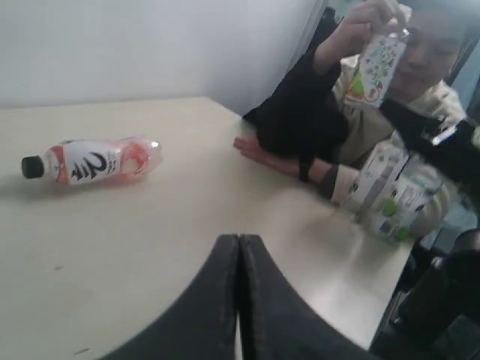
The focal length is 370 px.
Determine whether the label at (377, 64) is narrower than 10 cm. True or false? true
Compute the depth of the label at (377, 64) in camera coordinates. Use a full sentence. From the viewpoint of this photo, the label at (377, 64) is 50.1 cm away.
